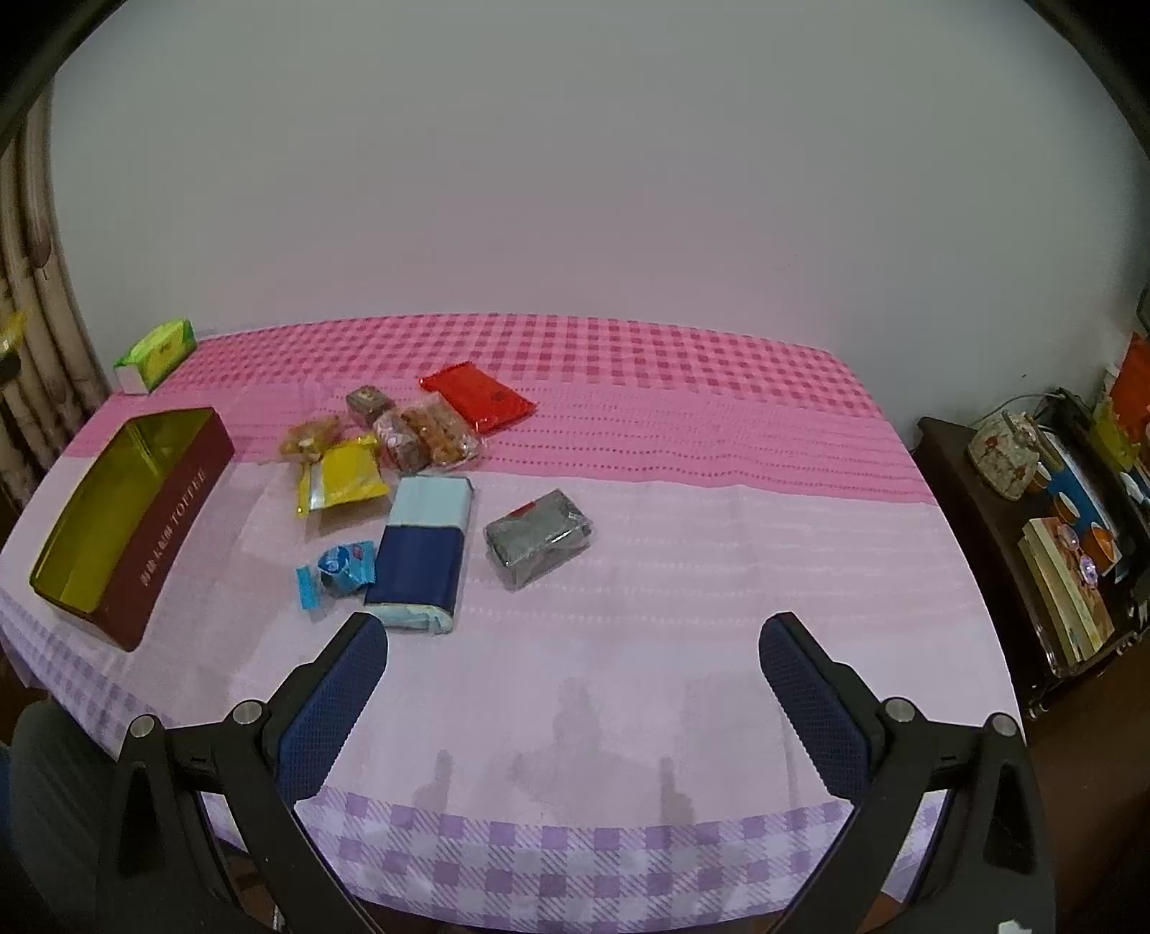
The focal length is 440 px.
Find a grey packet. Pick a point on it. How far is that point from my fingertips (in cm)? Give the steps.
Where the fingertips would meet: at (576, 609), depth ≈ 12.9 cm
Grey packet: at (532, 539), depth ≈ 26.3 cm
Ahead = object depth - fingertip depth = 26.3 - 12.9 = 13.4 cm
Right of the fingertips ≈ -2.5 cm
Down from the fingertips ≈ -0.5 cm
Distance = √(ahead² + right² + down²) = √(13.4² + (-2.5)² + (-0.5)²) = 13.6 cm
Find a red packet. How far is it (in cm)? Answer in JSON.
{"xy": [485, 403], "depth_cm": 38.1}
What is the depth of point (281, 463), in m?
0.335
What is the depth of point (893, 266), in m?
0.431
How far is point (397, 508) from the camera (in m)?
0.288
